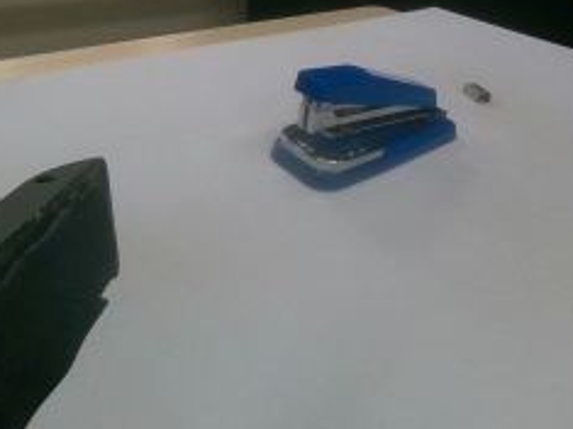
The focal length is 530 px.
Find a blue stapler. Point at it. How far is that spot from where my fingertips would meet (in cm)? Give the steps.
Where the fingertips would meet: pixel (352, 179), depth: about 11.4 cm
Blue stapler: pixel (374, 123), depth: about 33.3 cm
Ahead = object depth - fingertip depth = 33.3 - 11.4 = 21.9 cm
Right of the fingertips: about 3.2 cm
Down from the fingertips: about -2.1 cm
Distance = sqrt(ahead^2 + right^2 + down^2) = sqrt(21.9^2 + 3.2^2 + (-2.1)^2) = 22.2 cm
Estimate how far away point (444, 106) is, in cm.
43.3
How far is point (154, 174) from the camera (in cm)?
30.3
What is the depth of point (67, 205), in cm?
7.2
